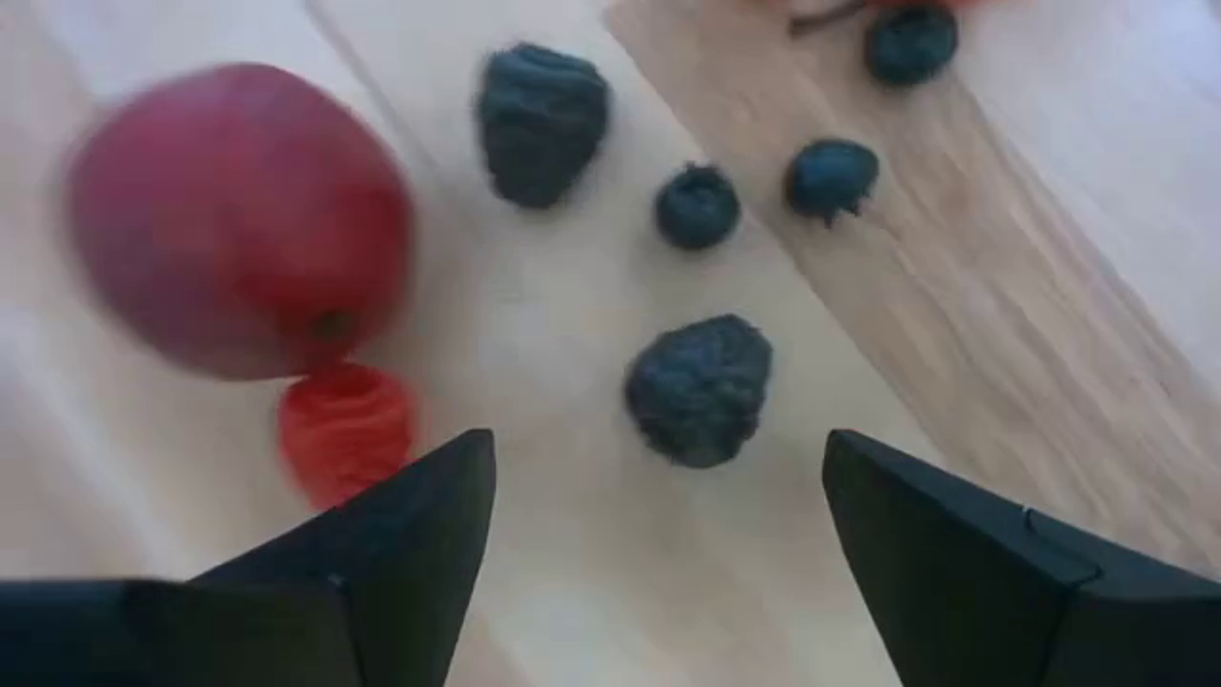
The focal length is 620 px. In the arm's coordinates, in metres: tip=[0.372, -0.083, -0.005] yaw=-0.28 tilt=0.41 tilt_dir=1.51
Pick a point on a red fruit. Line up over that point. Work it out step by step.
Red fruit: at (239, 203)
Where the gripper would land: (671, 456)
Gap right in the picture ~ -0.054 m
Gap up in the picture ~ 0.035 m
Picture right, in the arm's axes = (cos(yaw), sin(yaw)) = (cos(-0.28), sin(-0.28)) = (0.961, -0.276)
Picture up, in the arm's axes = (-sin(yaw), cos(yaw)) = (0.276, 0.961)
Move = gap right * picture right + gap up * picture up = -0.054 * (0.961, -0.276) + 0.035 * (0.276, 0.961) = (-0.042, 0.049) m
Goal = tip + move = (0.372, -0.083) + (-0.042, 0.049) = (0.330, -0.034) m
Length of the move = sqrt((-0.042)**2 + 0.049**2) = 0.065 m
Already lined up (within 0.02 m)? 0.065 >= 0.02, so no
